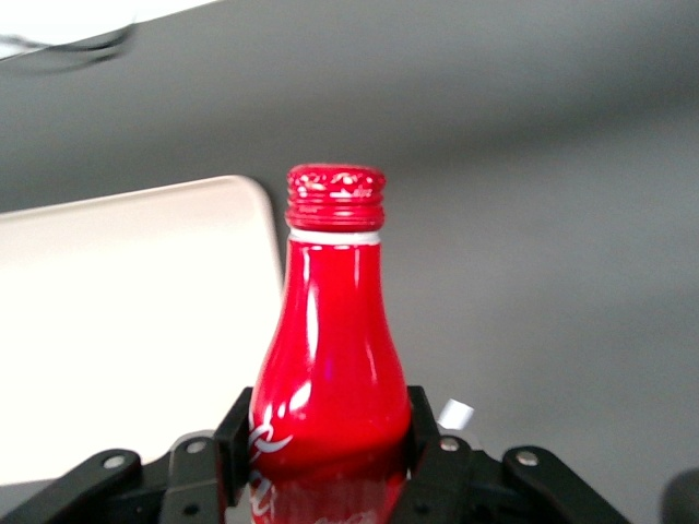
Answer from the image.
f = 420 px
Any coke bottle in view? True or false?
True.
Depth of the point at [402, 252] from the viewer?
39.9 cm.
